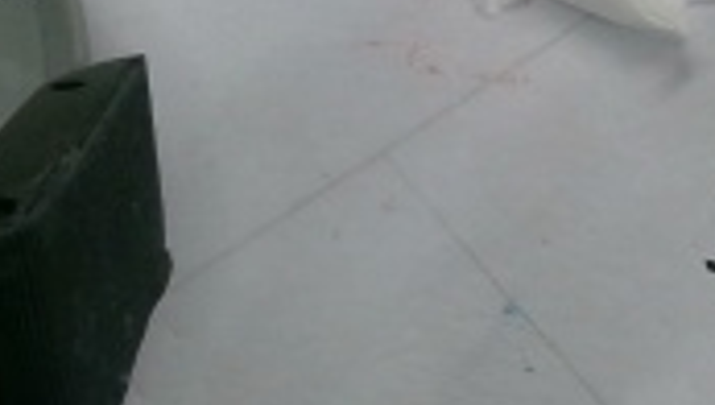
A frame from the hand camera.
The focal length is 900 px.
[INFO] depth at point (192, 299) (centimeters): 17.5
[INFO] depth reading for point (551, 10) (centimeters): 20.3
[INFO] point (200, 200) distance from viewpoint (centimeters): 18.6
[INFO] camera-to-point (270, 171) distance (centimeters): 18.8
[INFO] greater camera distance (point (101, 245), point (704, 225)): point (704, 225)
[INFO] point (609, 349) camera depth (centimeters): 16.5
